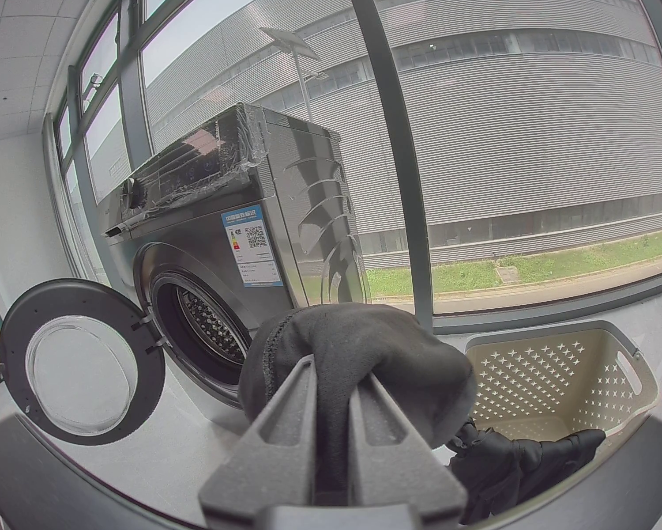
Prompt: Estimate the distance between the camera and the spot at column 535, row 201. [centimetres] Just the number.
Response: 64.3

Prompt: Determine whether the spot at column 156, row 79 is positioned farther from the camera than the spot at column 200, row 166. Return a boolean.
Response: True

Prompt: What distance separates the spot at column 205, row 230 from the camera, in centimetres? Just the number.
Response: 30.4

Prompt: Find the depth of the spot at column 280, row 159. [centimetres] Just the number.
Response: 29.2

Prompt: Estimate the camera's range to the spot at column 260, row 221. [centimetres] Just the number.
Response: 26.8

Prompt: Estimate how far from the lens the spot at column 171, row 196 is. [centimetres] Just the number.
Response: 29.1

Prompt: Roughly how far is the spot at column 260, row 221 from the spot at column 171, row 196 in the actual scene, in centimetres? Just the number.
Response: 16.3

